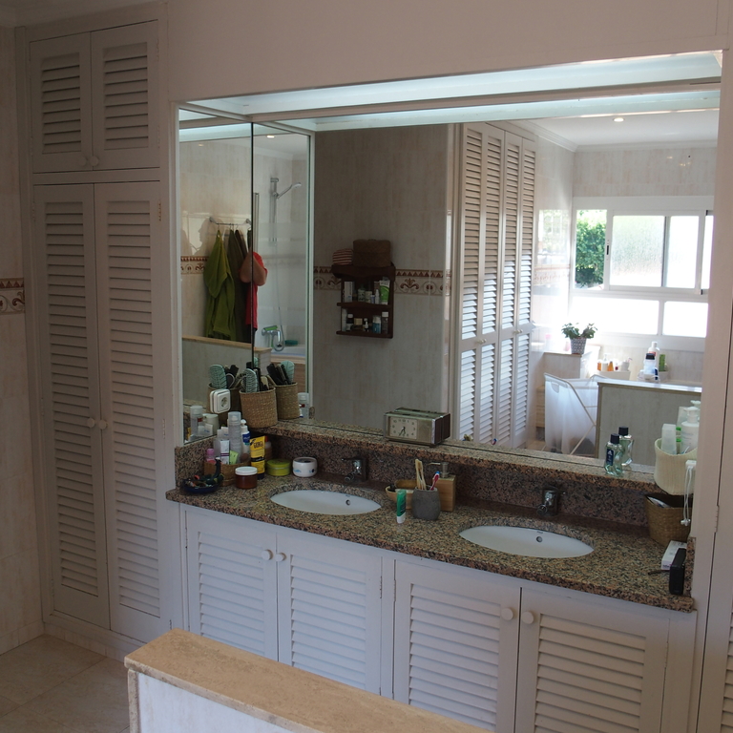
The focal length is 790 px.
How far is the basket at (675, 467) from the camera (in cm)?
242.2
